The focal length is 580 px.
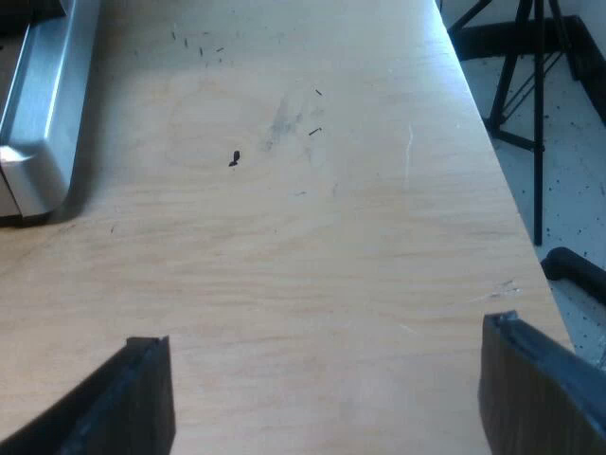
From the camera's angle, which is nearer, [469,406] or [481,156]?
[469,406]

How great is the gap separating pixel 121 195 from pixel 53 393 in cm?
12.7

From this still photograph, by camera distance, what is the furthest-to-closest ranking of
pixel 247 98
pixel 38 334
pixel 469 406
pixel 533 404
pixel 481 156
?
1. pixel 247 98
2. pixel 481 156
3. pixel 38 334
4. pixel 469 406
5. pixel 533 404

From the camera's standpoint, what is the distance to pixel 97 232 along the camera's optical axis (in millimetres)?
349

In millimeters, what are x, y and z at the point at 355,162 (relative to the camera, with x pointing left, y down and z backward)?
(-28, -48, -368)

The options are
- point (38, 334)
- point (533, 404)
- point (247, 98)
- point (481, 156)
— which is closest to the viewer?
point (533, 404)

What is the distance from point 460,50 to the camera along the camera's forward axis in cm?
161.0

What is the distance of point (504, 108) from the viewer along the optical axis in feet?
4.82

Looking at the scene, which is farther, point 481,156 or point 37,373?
point 481,156

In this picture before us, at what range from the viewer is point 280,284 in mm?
322

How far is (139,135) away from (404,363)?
9.22 inches

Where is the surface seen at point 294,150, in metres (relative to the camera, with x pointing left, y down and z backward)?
(0.011, -0.057, -0.377)

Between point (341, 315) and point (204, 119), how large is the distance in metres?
0.18

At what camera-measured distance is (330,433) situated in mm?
274

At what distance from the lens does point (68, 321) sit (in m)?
0.32

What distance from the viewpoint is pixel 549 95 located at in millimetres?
1555

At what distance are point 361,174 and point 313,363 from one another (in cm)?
12.7

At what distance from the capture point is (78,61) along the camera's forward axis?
38.0cm

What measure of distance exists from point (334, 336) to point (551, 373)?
22.0cm

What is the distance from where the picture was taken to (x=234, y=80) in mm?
420

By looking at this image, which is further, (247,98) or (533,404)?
(247,98)

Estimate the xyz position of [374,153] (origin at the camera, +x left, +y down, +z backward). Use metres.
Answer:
(-0.041, -0.055, -0.372)

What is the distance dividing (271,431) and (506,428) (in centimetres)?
19.2
